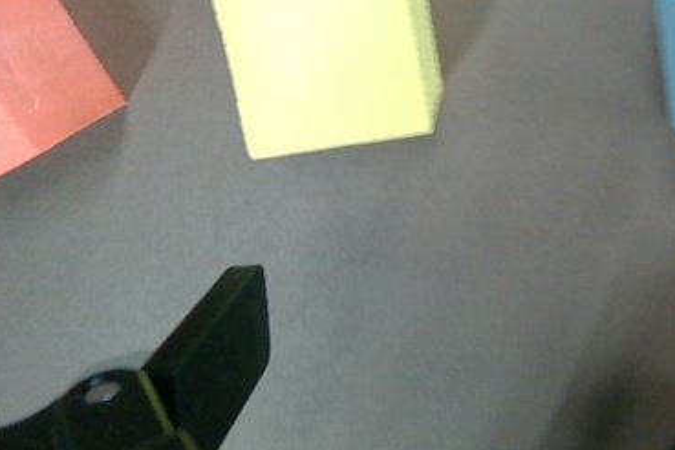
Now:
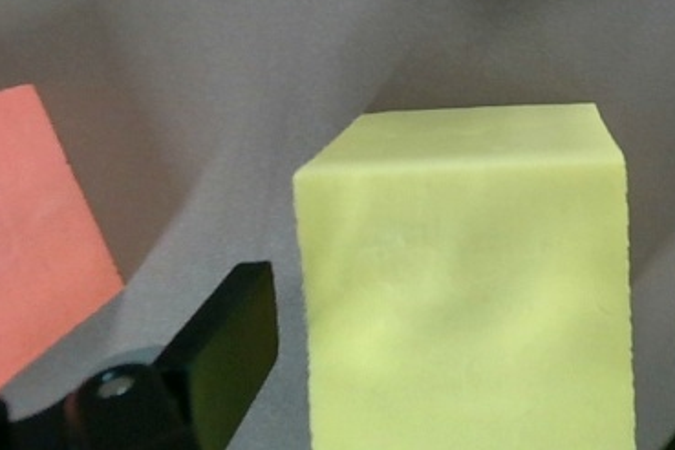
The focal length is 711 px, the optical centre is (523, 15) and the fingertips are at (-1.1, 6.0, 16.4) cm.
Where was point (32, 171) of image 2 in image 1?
[53, 28]
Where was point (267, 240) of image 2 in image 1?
[214, 60]
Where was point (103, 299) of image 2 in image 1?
[114, 106]
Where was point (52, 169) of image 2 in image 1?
[65, 27]
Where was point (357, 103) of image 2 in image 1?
out of view
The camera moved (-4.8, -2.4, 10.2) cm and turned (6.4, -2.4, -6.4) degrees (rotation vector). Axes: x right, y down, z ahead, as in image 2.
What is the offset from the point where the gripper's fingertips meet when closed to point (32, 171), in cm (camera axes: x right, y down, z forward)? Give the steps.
In image 1: (53, 28)
Lens distortion: small
Corrected for the turn = (53, 28) rotated by (-6.4, 2.4, 6.4) degrees = (90, 56)
Disparity in y = 56 − 171 = -115 px
Pixels from centre = 56 − 15 = 41 px
Depth = (focal length × move down − pixels from centre × move ahead) ÷ disparity = (711 × (-2.4) − 41 × 10.2) ÷ (-115) = (-1706.4 − 418.2) ÷ (-115) = -2124.6 ÷ (-115) = 18.5 cm
Right of the camera ≈ -13.0 cm
Down from the camera ≈ 4.1 cm
Offset = (right, down, depth) − fingertips = (-13.0, 4.1, 18.5) − (-1.1, 6.0, 16.4) = (-11.9, -1.9, 2.1) cm
Would closing now pinch that exact spot? no
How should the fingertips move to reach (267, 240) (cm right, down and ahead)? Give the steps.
In image 1: (214, 60)
Lens distortion: small
Corrected for the turn = (214, 60) rotated by (-6.4, 2.4, 6.4) degrees = (238, 106)
Disparity in y = 106 − 240 = -134 px
Pixels from centre = 106 − 15 = 91 px
Depth = (focal length × move down − pixels from centre × move ahead) ÷ disparity = (711 × (-2.4) − 91 × 10.2) ÷ (-134) = (-1706.4 − 928.2) ÷ (-134) = -2634.6 ÷ (-134) = 19.7 cm
Right of the camera = (x − centre x) × depth ÷ focal length = (267 − 523) × 19.7 ÷ 711 = -7.1 cm
Down from the camera = (y − centre y) × depth ÷ focal length = (240 − 15) × 19.7 ÷ 711 = 6.2 cm
Offset = (right, down, depth) − fingertips = (-7.1, 6.2, 19.7) − (-1.1, 6.0, 16.4) = (-6.0, 0.2, 3.3) cm
Would closing now pinch that exact spot? no
